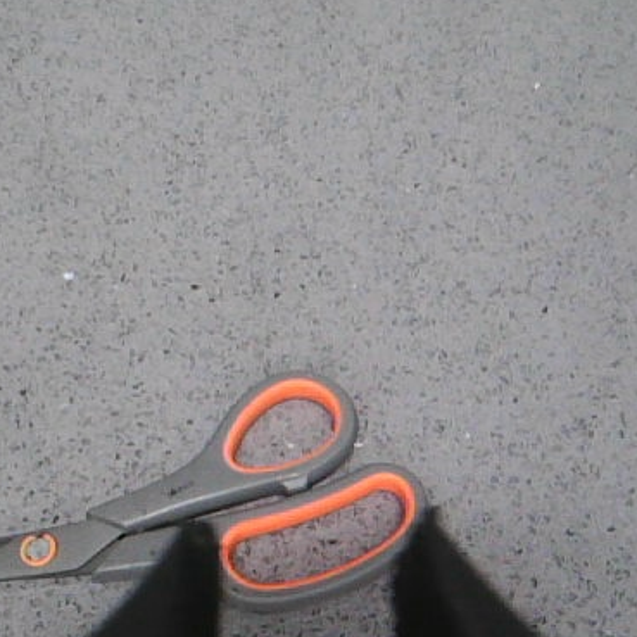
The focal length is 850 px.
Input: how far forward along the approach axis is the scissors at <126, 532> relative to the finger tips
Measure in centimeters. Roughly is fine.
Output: about 13 cm
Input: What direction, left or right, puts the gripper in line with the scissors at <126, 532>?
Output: left
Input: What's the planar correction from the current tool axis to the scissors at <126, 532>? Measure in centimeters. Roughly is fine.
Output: 6 cm left, then 8 cm down
